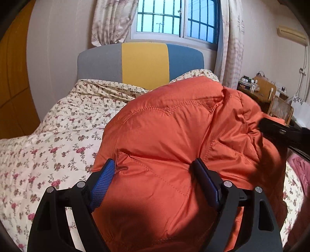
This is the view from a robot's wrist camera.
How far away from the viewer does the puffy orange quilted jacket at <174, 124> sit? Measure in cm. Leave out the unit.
11.5
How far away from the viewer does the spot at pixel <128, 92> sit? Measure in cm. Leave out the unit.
83.2
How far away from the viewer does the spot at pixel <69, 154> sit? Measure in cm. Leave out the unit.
26.7
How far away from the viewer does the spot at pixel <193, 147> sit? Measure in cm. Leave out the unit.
11.4
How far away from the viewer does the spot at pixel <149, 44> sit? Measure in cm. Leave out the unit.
81.1
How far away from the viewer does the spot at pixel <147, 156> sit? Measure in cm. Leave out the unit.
10.8
